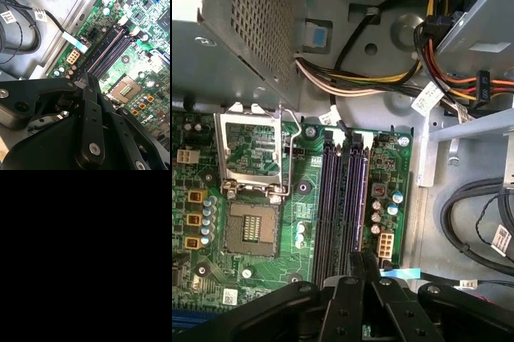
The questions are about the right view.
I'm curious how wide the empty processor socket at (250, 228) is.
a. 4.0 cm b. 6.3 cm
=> a.
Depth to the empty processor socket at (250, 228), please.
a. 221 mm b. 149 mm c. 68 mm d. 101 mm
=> a.
